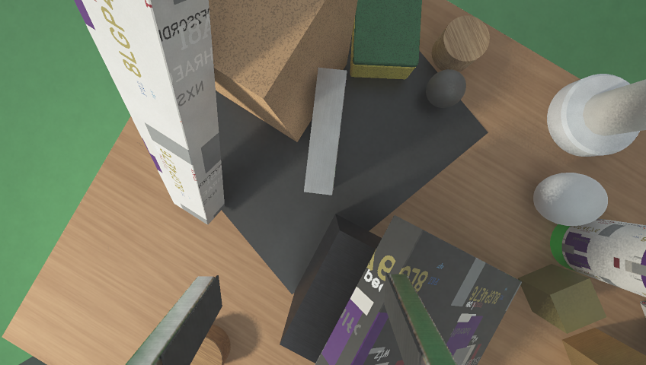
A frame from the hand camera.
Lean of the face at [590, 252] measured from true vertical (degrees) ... 0 degrees
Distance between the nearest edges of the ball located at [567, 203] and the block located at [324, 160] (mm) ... 224 mm
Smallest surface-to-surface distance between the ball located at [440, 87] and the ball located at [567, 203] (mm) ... 127 mm
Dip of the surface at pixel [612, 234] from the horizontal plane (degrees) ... 90 degrees
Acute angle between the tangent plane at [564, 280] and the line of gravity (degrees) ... 0 degrees
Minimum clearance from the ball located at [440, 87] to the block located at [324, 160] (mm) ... 96 mm
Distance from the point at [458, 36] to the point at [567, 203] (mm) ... 201 mm
